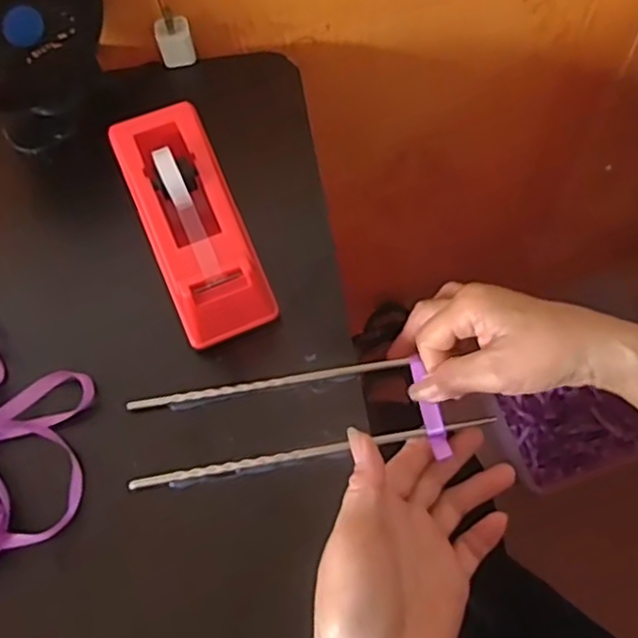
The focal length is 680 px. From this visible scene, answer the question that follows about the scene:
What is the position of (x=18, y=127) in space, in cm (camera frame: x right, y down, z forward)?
(-22.6, -14.6, 52.5)

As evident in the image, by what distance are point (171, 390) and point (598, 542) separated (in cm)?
85.0

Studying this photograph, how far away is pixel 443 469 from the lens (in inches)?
16.52

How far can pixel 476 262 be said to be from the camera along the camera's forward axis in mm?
989

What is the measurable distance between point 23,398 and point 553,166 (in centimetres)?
68.8

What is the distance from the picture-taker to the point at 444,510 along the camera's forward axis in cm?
40.4

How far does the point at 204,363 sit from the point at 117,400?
0.191 ft

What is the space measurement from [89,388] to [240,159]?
0.733ft

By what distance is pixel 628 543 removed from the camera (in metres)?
1.024

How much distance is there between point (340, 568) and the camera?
337 mm

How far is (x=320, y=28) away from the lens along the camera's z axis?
58.6 cm

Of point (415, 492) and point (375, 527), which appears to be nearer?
point (375, 527)

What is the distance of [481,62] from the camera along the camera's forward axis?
66.8 cm

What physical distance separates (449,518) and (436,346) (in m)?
0.102

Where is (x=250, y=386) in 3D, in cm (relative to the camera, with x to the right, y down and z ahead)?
(-4.1, 4.2, 42.8)

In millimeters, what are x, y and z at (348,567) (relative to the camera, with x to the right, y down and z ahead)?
(15, 120, 335)

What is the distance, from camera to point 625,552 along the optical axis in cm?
102.4

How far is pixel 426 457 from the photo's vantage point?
41.5 cm
